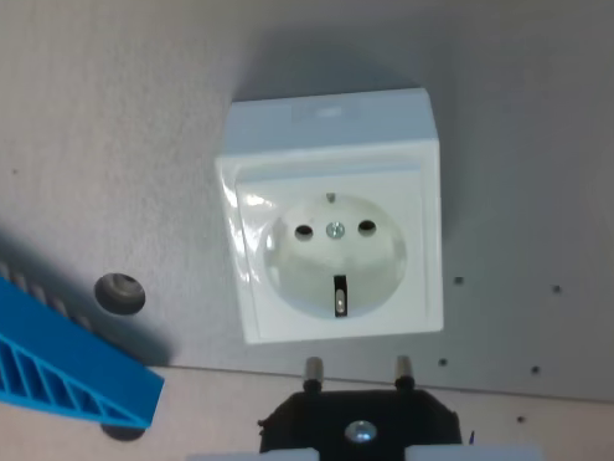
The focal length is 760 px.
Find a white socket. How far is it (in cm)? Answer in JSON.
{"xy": [331, 177], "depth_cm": 20.2}
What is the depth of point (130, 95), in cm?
24.4
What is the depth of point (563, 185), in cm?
25.7
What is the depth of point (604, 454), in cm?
31.4
